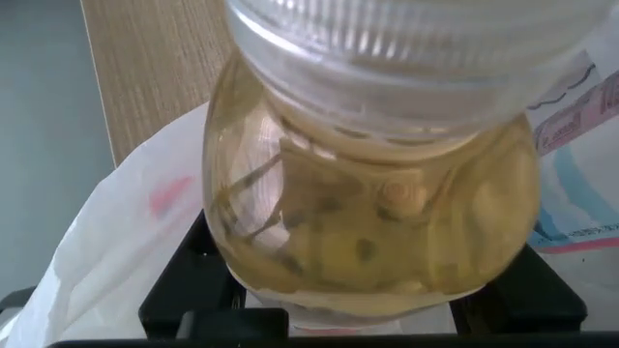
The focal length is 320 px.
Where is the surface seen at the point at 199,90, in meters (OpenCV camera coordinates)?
(-0.080, -0.061, 0.231)

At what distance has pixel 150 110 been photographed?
0.225 metres

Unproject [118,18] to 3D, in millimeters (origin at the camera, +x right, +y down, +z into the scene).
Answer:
(-156, -126, 255)

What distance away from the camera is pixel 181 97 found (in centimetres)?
22.9

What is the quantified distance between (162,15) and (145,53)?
1.53 inches

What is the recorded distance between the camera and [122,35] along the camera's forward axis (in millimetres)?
249

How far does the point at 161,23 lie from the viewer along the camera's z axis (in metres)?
0.253

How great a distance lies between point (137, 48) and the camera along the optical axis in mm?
244

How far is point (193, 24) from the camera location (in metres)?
0.253

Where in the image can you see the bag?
(126,222)

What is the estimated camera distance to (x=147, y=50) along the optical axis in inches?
9.59

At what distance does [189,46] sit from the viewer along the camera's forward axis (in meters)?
0.245
